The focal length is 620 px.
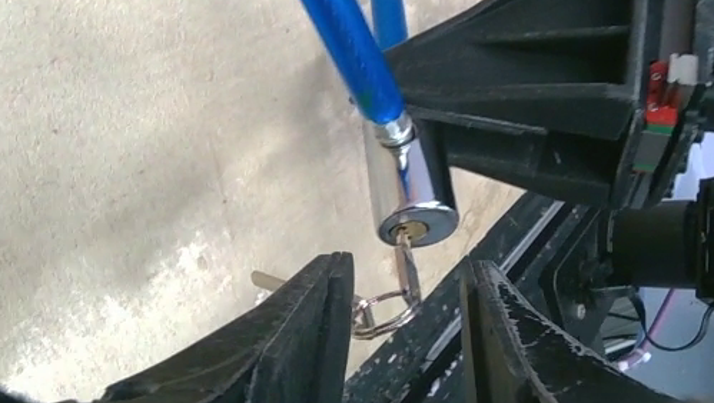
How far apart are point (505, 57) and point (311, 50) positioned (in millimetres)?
97

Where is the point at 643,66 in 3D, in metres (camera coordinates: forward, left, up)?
(0.156, -0.077, 0.036)

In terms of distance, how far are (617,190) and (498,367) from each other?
0.417 feet

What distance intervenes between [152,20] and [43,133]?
0.049m

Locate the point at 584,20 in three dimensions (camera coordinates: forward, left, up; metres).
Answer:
(0.176, -0.069, 0.055)

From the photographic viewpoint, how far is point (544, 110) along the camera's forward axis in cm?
16.2

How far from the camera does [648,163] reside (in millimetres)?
173

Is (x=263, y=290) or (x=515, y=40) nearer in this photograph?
(x=515, y=40)

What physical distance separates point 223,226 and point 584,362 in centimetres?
15.8

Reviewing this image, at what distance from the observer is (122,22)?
0.195 m

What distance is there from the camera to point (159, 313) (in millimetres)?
203

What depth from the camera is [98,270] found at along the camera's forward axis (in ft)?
0.622

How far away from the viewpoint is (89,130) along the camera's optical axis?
0.188 m

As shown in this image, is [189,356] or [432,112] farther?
[432,112]

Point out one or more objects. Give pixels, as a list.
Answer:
- split ring (391, 309)

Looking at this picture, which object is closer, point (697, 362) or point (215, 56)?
point (215, 56)

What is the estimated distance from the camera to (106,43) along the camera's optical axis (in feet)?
0.628

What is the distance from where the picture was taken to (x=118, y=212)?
0.636ft
